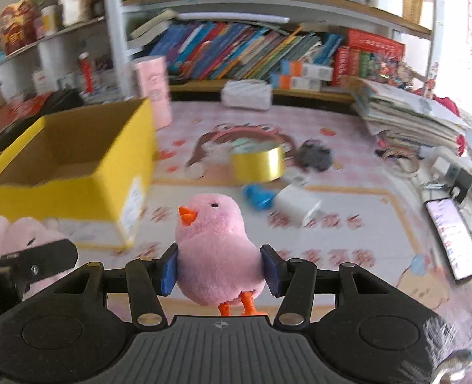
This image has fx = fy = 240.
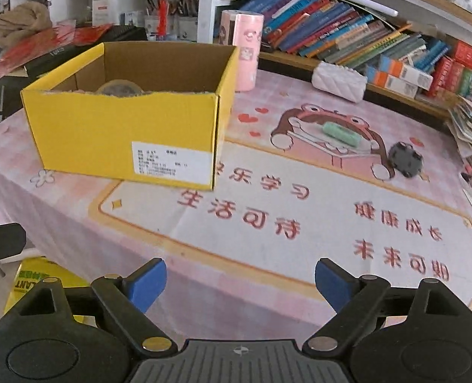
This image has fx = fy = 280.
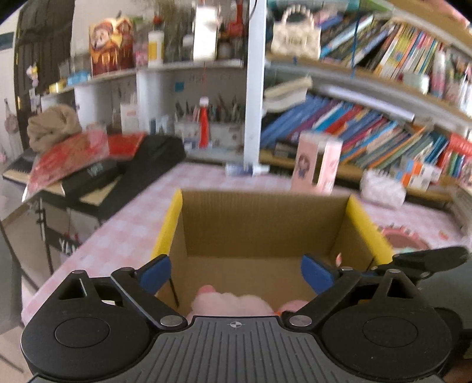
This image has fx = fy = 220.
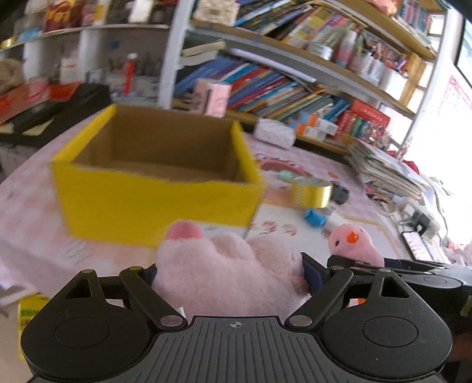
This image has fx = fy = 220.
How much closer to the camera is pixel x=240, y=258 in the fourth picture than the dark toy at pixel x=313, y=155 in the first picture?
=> 0.277 m
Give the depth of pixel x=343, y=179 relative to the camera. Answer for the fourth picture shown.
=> 0.630 m
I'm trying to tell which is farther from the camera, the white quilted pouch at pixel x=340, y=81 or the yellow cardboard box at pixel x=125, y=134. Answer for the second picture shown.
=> the white quilted pouch
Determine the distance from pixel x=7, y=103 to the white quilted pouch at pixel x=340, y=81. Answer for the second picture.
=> 1.573 m
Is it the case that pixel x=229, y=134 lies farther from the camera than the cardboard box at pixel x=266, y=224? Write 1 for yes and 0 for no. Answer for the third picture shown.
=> 1
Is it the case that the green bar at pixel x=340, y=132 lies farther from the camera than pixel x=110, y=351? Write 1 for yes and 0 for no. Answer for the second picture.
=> 1
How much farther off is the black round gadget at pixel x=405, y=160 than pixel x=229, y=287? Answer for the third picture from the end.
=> 0.151 m
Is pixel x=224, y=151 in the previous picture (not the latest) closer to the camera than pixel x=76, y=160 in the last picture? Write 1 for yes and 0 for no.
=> 0
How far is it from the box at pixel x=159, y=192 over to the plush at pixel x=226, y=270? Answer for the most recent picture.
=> 0.144 m
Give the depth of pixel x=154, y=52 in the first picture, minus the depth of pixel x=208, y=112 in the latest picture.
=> 0.161 m
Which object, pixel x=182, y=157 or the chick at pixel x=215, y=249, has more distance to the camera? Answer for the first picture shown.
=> pixel x=182, y=157
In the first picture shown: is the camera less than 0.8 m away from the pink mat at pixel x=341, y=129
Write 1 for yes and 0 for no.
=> 1
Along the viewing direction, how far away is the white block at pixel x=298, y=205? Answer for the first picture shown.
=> 0.301 m
